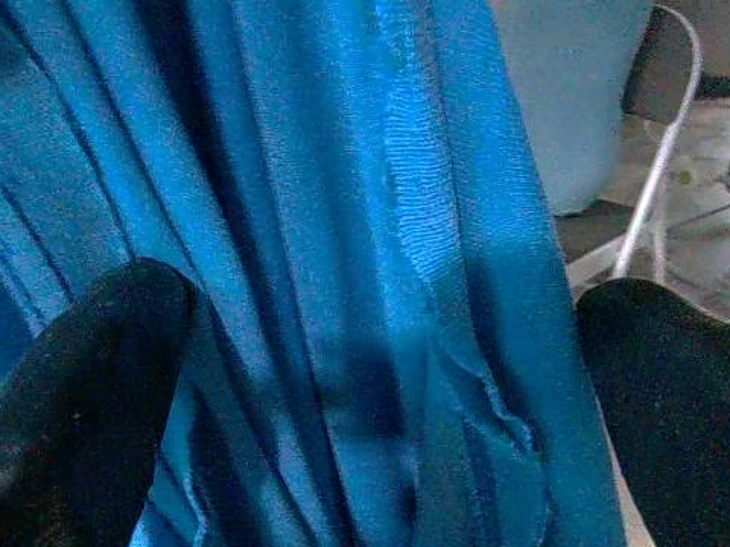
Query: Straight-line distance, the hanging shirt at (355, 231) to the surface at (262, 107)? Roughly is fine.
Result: 1 inch
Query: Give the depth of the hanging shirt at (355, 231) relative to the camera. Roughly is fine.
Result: 4 inches
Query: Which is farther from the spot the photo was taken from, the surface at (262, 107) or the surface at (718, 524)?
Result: The surface at (262, 107)
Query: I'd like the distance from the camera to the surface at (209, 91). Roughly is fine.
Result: 4 inches
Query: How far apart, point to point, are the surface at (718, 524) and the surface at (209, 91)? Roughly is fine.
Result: 4 inches
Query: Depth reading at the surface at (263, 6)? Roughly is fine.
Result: 4 inches
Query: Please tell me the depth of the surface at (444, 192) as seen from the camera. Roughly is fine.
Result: 4 inches
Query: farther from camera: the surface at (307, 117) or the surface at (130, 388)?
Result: The surface at (307, 117)
